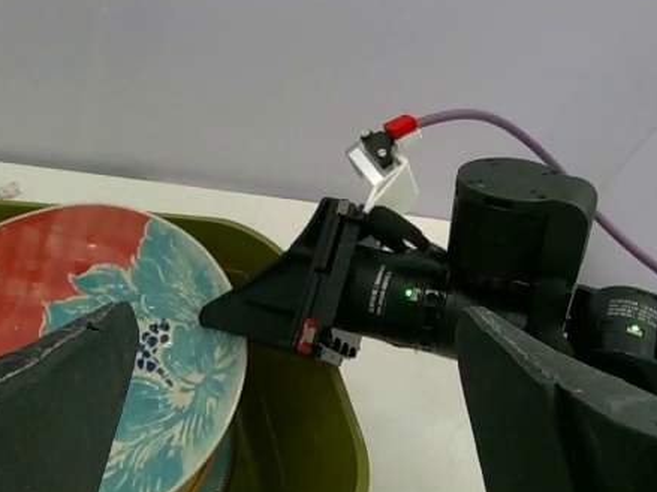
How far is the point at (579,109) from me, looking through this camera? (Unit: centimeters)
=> 85.5 centimeters
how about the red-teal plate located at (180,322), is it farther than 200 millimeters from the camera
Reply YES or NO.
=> YES
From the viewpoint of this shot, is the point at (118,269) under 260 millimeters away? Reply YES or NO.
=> NO
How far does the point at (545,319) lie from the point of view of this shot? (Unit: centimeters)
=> 30.0 centimeters
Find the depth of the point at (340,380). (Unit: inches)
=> 15.9 inches
